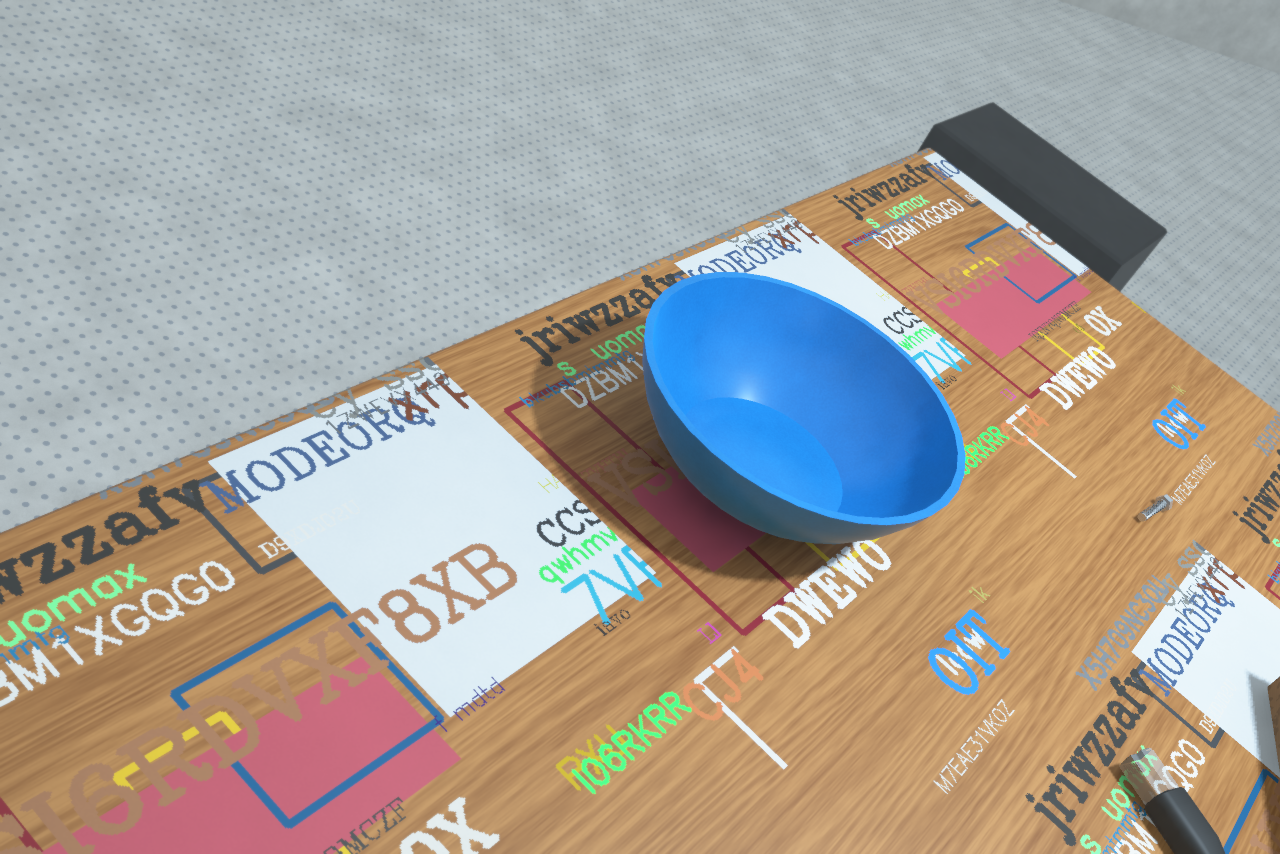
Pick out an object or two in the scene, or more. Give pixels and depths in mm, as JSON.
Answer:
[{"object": "plug", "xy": [1170, 806], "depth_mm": 430}, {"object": "bowl", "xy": [796, 411], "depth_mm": 510}]

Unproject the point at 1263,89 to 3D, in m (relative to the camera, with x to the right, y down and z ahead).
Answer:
(1.523, -0.825, 3.300)

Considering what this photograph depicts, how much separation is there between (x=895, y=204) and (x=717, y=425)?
243 mm

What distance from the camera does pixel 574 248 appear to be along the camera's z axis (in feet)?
5.454

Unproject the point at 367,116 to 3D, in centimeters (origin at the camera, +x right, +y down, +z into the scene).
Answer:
(-34.2, -38.9, 169.3)

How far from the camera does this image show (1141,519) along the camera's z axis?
0.557 meters

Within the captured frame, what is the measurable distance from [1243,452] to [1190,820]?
0.860ft

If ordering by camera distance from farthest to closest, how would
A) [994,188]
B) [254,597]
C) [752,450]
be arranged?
1. [994,188]
2. [752,450]
3. [254,597]

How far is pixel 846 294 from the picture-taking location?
0.599m

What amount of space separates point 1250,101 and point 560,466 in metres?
3.204

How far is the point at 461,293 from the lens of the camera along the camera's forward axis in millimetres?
1513

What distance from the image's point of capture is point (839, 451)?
0.502 m

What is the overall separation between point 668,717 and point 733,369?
0.158 metres

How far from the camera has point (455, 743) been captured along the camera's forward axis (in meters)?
0.357

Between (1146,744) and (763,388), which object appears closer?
(1146,744)

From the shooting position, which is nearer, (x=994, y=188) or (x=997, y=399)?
(x=997, y=399)

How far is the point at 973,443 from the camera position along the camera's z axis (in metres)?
0.553

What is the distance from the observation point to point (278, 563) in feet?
1.233
